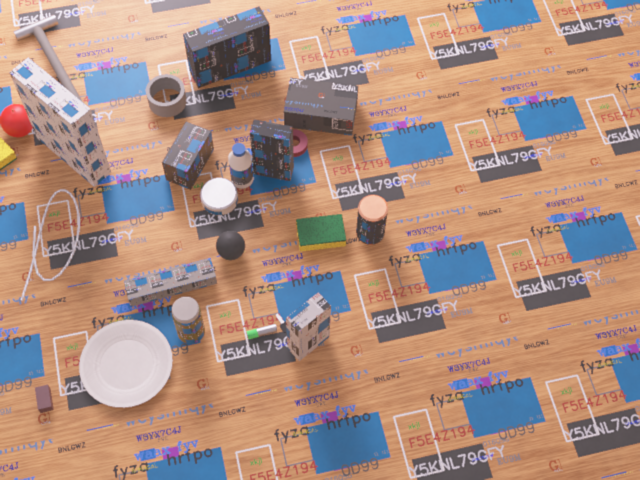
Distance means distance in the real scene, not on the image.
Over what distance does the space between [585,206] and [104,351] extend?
1.148m

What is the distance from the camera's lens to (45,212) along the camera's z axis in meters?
2.382

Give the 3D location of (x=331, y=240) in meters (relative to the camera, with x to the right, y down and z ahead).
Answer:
(0.026, 0.001, 2.324)

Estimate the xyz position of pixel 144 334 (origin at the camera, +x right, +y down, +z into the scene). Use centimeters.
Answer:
(-38.2, 20.6, 223.8)

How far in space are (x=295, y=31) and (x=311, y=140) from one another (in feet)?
1.095

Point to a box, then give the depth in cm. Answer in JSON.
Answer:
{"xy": [170, 282], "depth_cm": 226.5}

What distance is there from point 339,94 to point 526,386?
81.6 cm

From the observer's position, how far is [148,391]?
7.143 ft

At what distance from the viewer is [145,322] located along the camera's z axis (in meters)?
2.263

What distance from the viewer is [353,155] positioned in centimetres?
246.6

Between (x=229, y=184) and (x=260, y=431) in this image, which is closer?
(x=260, y=431)

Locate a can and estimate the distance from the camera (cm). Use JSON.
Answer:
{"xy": [219, 196], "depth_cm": 237.1}

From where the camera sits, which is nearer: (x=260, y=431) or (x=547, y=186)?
(x=260, y=431)

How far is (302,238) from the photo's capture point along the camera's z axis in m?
2.326

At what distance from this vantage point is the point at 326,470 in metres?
2.115

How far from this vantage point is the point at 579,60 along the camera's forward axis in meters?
2.603

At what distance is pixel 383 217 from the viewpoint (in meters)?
2.254

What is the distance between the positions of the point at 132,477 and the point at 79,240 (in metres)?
0.570

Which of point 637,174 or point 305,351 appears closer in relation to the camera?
point 305,351
